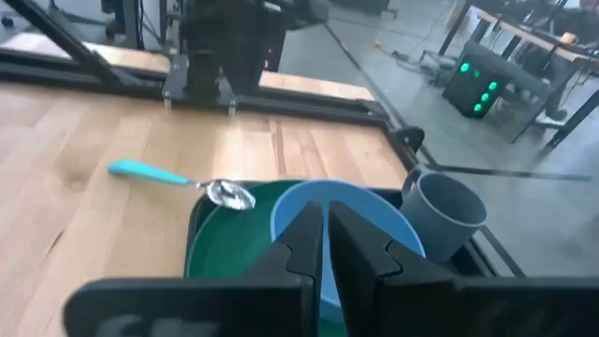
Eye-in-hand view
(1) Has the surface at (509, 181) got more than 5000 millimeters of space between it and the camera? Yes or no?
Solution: No.
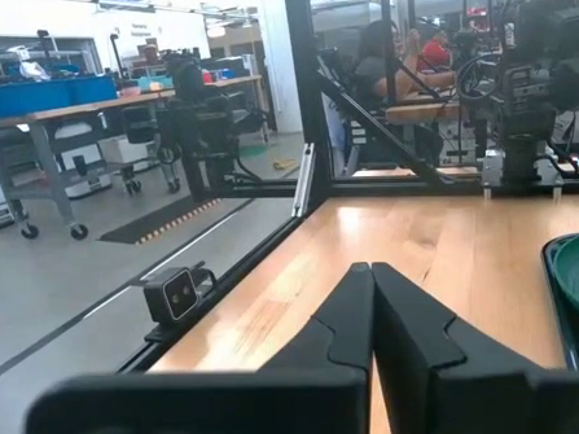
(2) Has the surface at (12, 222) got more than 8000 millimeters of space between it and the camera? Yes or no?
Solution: No.
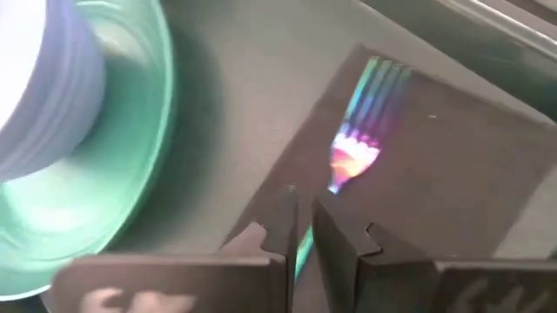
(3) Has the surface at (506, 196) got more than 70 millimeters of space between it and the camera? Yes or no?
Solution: Yes.
